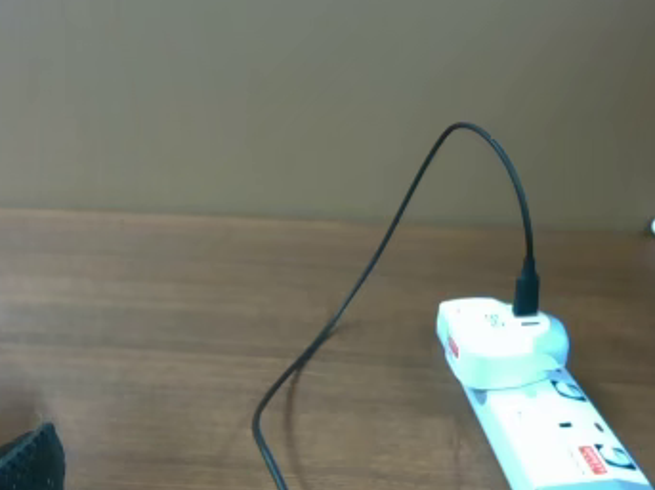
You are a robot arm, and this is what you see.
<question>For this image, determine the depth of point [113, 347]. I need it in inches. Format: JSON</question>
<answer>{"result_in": 17.4}</answer>
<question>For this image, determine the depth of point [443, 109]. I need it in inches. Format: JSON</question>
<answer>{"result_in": 23.5}</answer>
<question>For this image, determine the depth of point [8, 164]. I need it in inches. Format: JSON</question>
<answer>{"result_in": 25.5}</answer>
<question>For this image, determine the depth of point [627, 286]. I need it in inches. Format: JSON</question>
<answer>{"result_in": 20.9}</answer>
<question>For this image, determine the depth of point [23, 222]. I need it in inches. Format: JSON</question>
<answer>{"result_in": 24.8}</answer>
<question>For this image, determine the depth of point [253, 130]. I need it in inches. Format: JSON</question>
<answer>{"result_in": 24.3}</answer>
